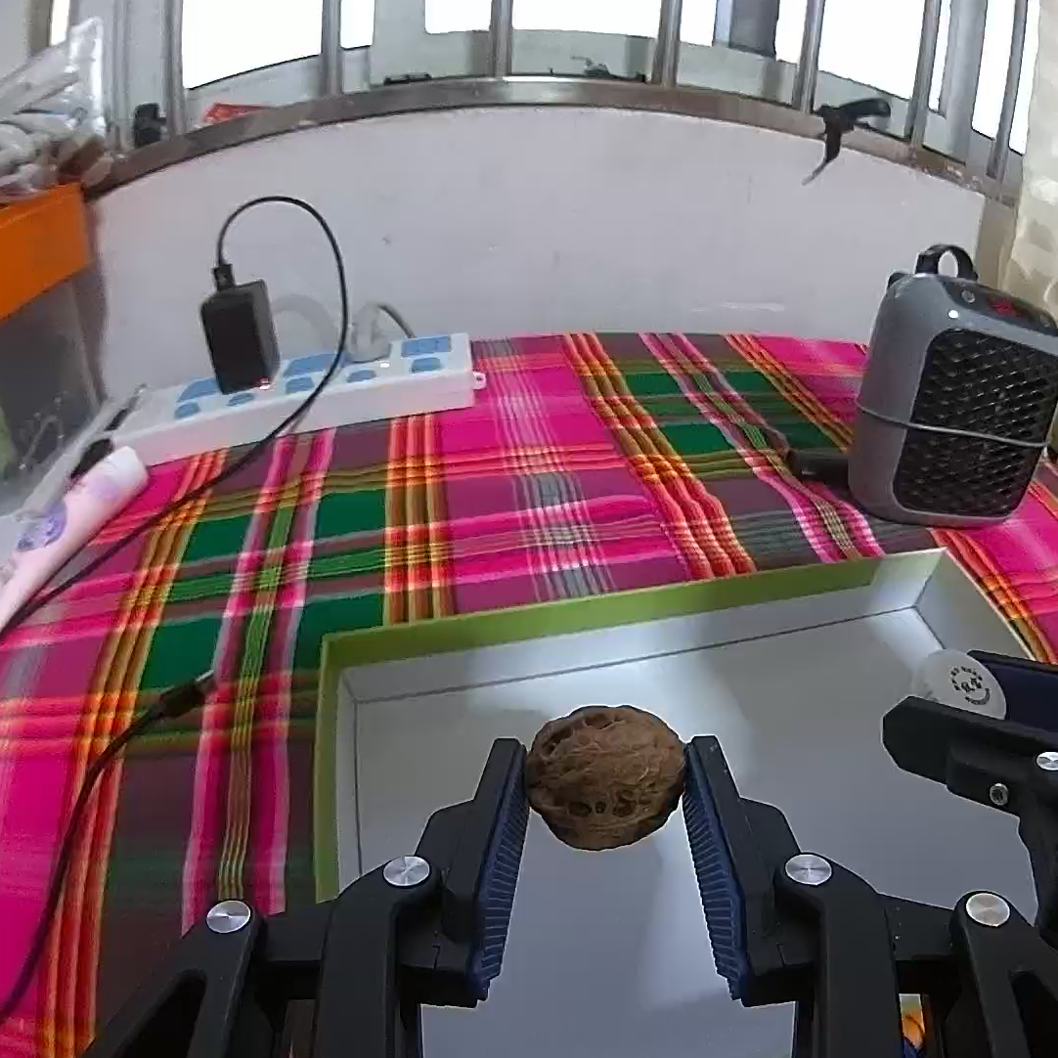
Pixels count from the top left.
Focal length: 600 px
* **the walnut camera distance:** 4.1 inches
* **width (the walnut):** 1.1 inches
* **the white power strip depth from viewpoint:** 11.8 inches
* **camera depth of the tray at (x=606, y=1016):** 5.2 inches
